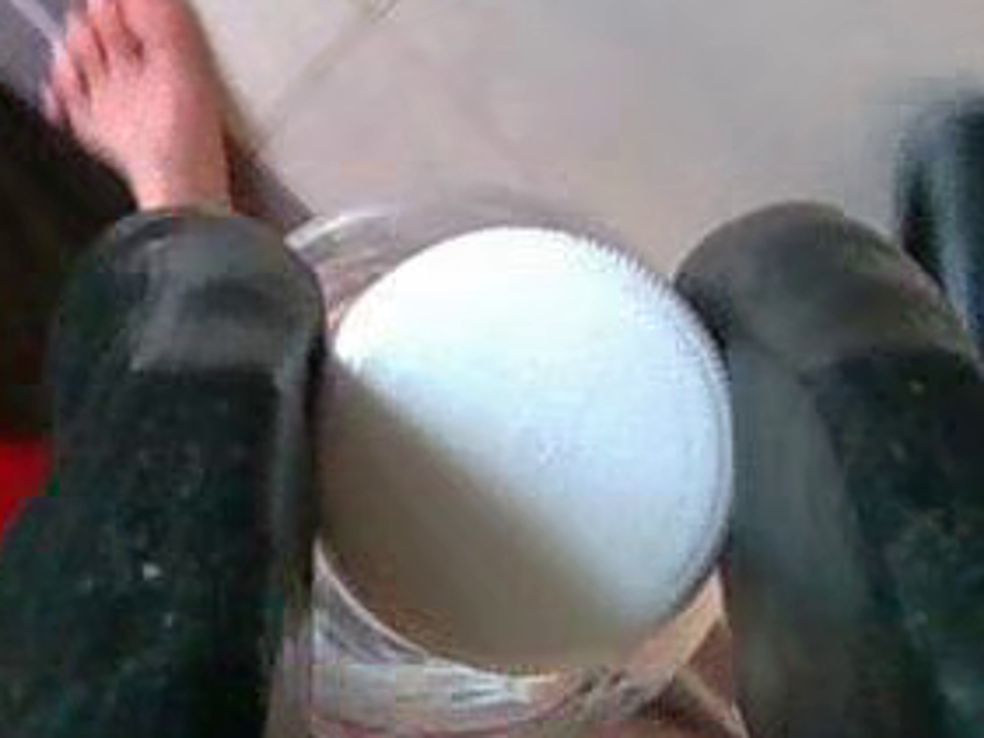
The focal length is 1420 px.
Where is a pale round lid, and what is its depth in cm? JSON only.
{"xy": [523, 424], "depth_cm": 8.6}
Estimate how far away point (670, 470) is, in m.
0.086
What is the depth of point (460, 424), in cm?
8.6
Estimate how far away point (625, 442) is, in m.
0.086
